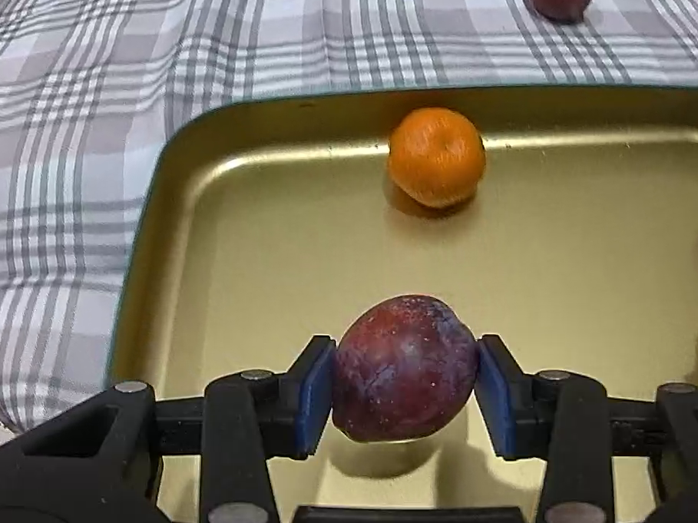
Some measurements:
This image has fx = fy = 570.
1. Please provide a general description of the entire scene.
A black gripper with blue pads holds a dark reddish-purple fruit over a shiny gold-coloured tray. An orange citrus fruit rests in the tray near its far edge. The tray sits on a grey and white checked cloth, on which part of another dark object is visible at the top of the view.
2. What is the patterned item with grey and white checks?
A cloth.
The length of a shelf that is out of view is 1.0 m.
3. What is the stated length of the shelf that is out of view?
1.0 m.
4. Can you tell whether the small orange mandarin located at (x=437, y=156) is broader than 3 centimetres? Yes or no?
yes
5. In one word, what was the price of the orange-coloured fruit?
Unknown.
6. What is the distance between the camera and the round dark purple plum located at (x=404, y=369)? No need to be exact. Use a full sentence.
The distance between the camera and the round dark purple plum located at (x=404, y=369) comes out to 13 centimetres.
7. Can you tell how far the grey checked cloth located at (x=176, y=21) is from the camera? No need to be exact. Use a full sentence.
The distance between the lens and the grey checked cloth located at (x=176, y=21) is 32 centimetres.
